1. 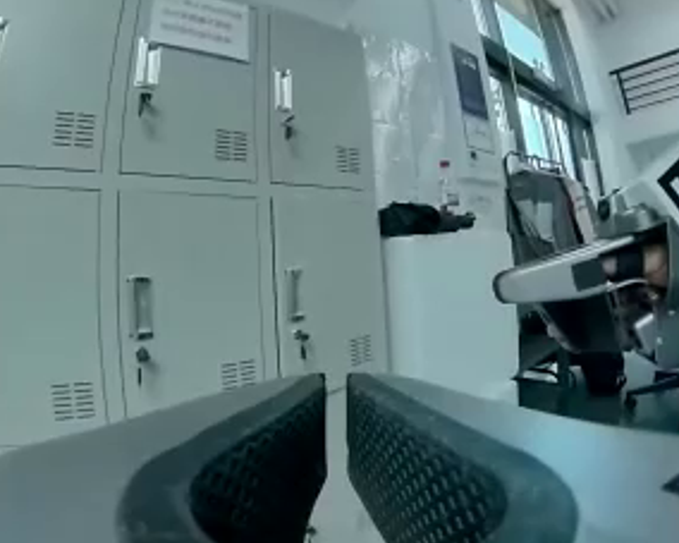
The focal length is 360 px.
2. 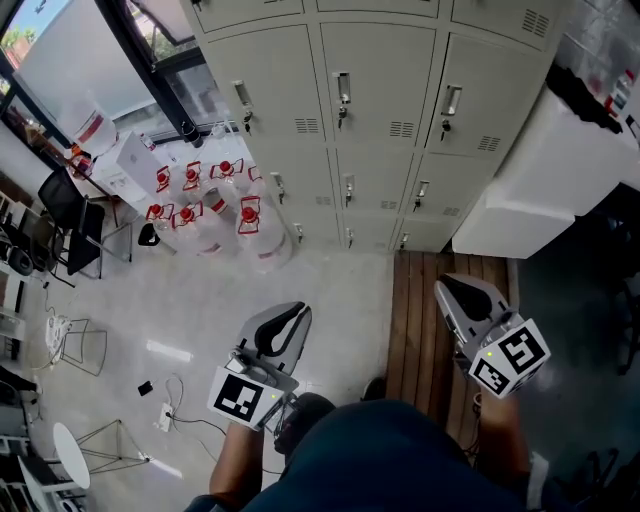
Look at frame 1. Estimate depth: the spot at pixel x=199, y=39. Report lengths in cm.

Roughly 62.4 cm.

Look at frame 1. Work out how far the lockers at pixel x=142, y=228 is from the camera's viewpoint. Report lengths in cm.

The camera is 58.7 cm from the lockers at pixel x=142, y=228.

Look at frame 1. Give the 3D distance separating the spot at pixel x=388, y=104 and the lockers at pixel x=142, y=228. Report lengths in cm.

I get 83.7 cm.

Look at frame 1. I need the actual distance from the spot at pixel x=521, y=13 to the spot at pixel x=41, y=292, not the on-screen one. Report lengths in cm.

Around 546.7 cm, point to point.

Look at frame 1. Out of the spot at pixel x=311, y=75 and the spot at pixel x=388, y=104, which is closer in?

The nearer one is the spot at pixel x=311, y=75.

